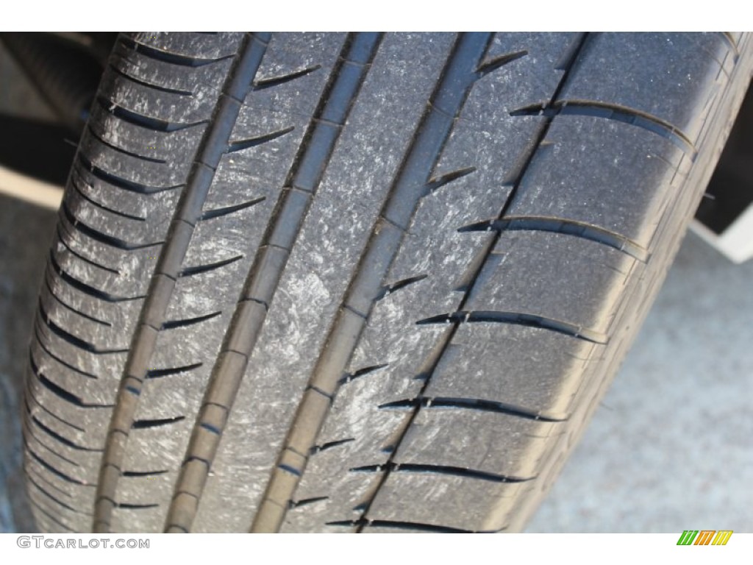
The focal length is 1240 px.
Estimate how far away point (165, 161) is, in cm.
50.7
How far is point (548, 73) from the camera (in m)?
0.481
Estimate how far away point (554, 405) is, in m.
0.518
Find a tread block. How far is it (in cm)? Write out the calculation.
Pixel: (546, 292)
Opposite edges: (479, 274), (623, 285)
Span in the image = sqrt((623 - 479)**2 + (285 - 274)**2) = 144 px
Actual span ~ 5.8 cm
Distance = focal length * actual span / span in the image = 1240 * 5.8 / 144 = 49.9 cm
